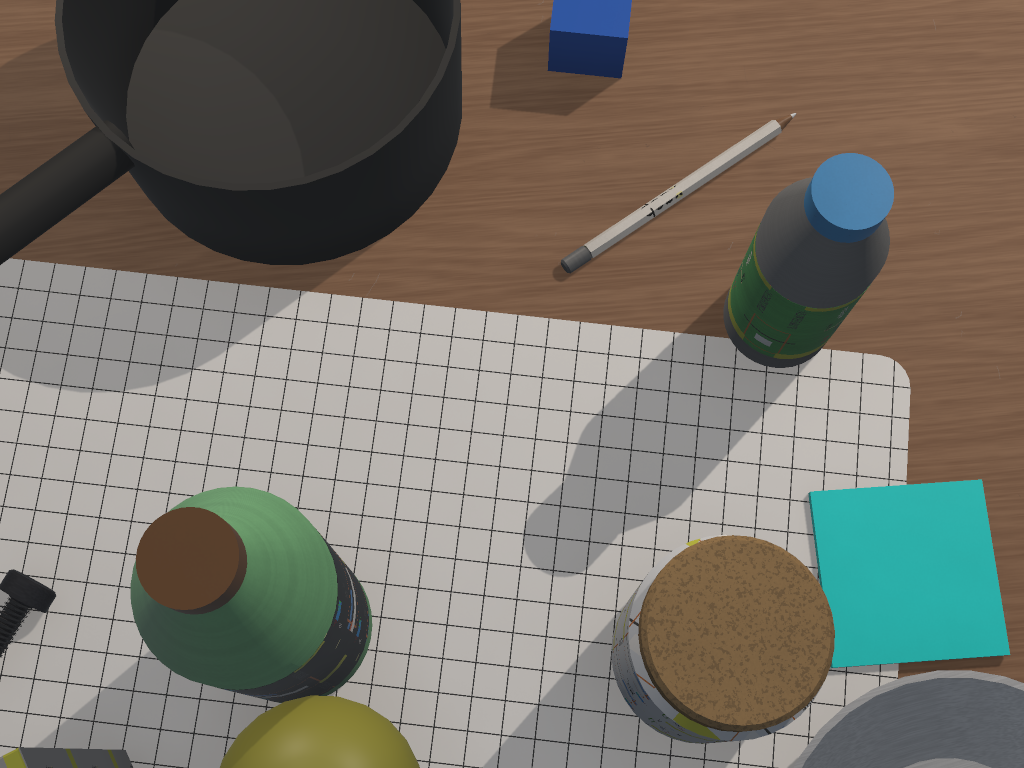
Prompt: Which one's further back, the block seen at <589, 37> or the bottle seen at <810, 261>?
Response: block

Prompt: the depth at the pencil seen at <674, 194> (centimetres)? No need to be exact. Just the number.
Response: 66

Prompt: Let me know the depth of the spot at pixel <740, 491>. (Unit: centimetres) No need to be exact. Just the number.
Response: 62

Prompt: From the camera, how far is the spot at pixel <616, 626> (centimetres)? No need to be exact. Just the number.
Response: 59

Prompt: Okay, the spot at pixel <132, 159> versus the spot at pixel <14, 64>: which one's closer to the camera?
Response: spot at pixel <132, 159>

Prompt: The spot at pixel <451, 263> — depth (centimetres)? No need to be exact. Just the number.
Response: 65

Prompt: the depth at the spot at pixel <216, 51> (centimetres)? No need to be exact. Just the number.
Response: 68

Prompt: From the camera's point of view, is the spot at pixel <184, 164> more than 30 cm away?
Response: Yes

